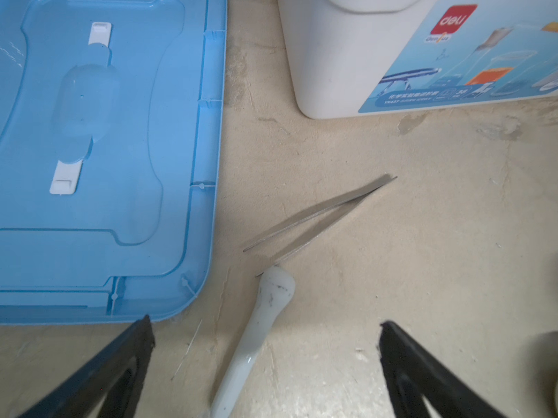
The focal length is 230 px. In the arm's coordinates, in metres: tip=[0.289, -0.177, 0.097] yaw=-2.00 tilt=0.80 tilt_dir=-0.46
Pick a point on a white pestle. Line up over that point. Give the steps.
White pestle: pixel (258, 333)
Where the gripper would land: (258, 318)
Gap right in the picture ~ 0.001 m
Gap up in the picture ~ -0.009 m
Picture right, in the arm's axes = (cos(yaw), sin(yaw)) = (cos(-2.00), sin(-2.00)) = (-0.416, -0.909)
Picture up, in the arm's axes = (-sin(yaw), cos(yaw)) = (0.909, -0.416)
Move = gap right * picture right + gap up * picture up = 0.001 * (-0.416, -0.909) + (-0.009) * (0.909, -0.416) = (-0.009, 0.003) m
Goal = tip + move = (0.289, -0.177) + (-0.009, 0.003) = (0.280, -0.174) m
Distance to move = sqrt((-0.009)**2 + 0.003**2) = 0.009 m
Already lined up (within 0.02 m)? 0.009 < 0.02, so yes
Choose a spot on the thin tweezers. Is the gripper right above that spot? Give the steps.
Thin tweezers: pixel (365, 190)
Where the gripper would land: (258, 318)
Gap right in the picture ~ 0.091 m
Gap up in the picture ~ 0.091 m
Picture right, in the arm's axes = (cos(yaw), sin(yaw)) = (cos(-2.00), sin(-2.00)) = (-0.416, -0.909)
Picture up, in the arm's axes = (-sin(yaw), cos(yaw)) = (0.909, -0.416)
Move = gap right * picture right + gap up * picture up = 0.091 * (-0.416, -0.909) + 0.091 * (0.909, -0.416) = (0.045, -0.121) m
Goal = tip + move = (0.289, -0.177) + (0.045, -0.121) = (0.334, -0.298) m
Distance to move = sqrt(0.045**2 + (-0.121)**2) = 0.129 m
Lined up (within 0.02 m)? 0.129 >= 0.02, so no
